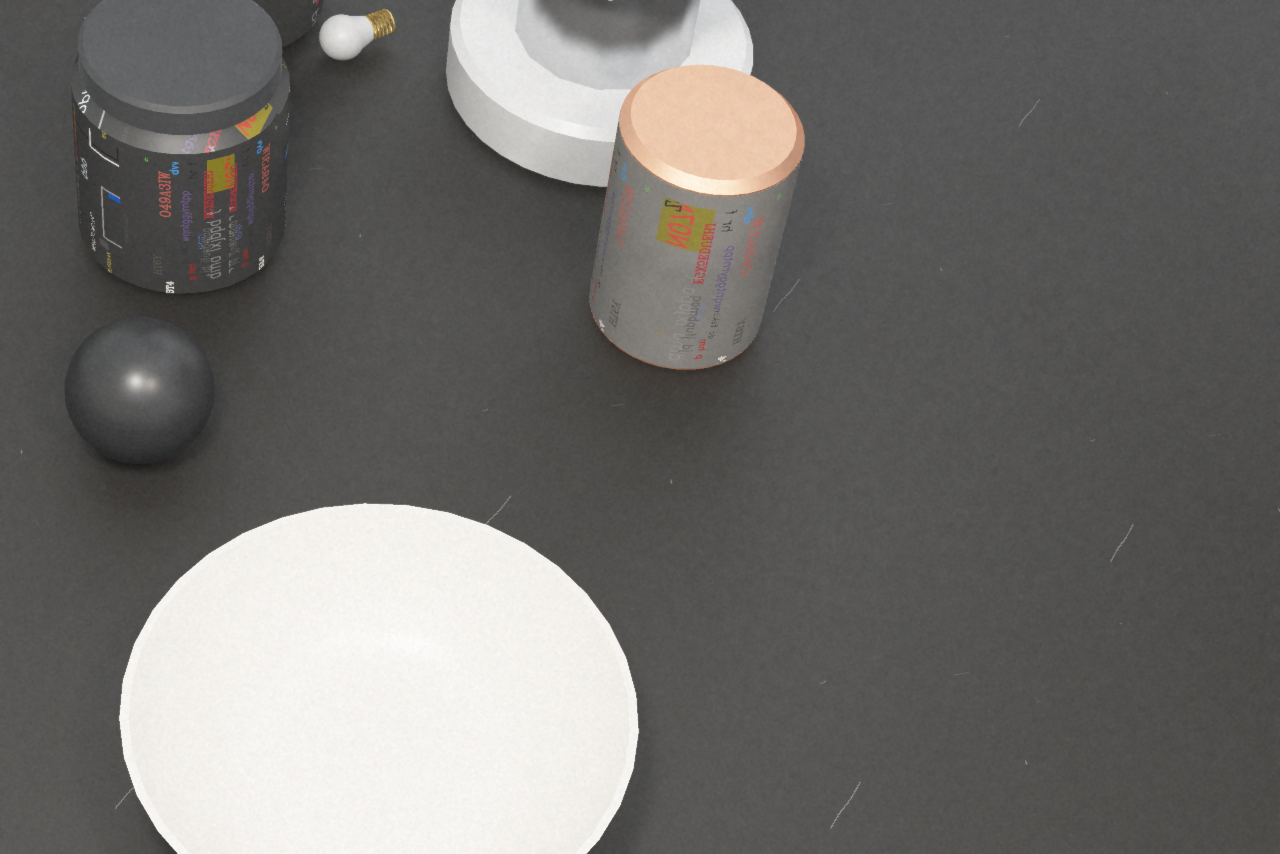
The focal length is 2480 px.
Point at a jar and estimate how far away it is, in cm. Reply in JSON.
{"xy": [180, 141], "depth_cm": 95.9}
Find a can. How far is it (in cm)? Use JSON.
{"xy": [694, 215], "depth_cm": 96.3}
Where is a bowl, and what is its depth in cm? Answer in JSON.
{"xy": [378, 694], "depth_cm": 90.8}
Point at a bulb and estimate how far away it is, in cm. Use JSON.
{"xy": [353, 33], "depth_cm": 111.8}
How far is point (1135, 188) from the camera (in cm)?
114.6
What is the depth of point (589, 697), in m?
0.89
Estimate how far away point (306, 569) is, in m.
0.91
